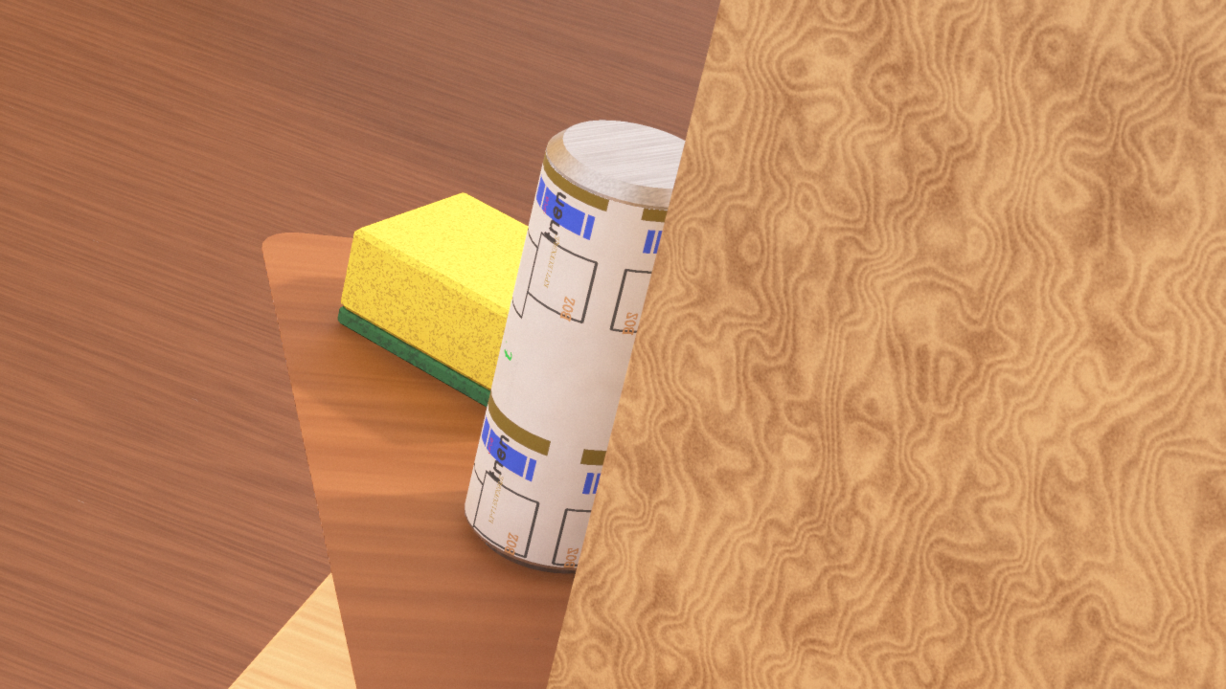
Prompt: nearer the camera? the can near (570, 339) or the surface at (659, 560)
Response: The surface at (659, 560) is in front.

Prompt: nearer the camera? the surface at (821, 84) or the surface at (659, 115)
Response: The surface at (821, 84) is in front.

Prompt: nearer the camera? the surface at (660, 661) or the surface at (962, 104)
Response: The surface at (962, 104) is in front.

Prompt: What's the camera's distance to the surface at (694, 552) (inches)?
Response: That's 26.7 inches.

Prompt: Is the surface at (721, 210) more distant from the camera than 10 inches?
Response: yes

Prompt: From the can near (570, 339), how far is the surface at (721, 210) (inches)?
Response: Looks like 6.3 inches.

